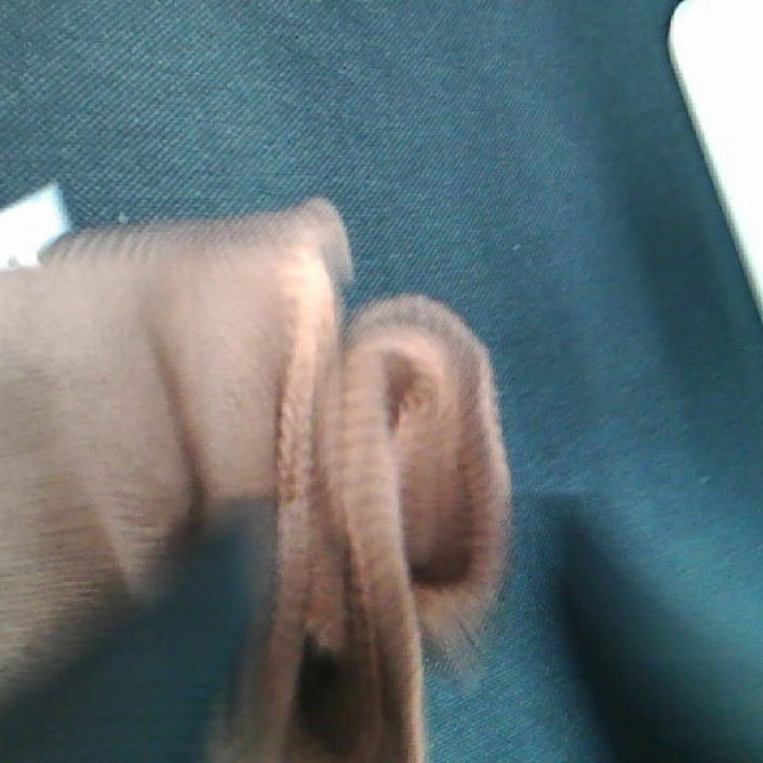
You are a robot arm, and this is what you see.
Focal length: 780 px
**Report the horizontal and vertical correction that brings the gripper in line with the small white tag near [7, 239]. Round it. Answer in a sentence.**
Jog 0.10 meters left and 0.03 meters up.

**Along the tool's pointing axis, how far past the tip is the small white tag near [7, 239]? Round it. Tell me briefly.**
0.09 meters more.

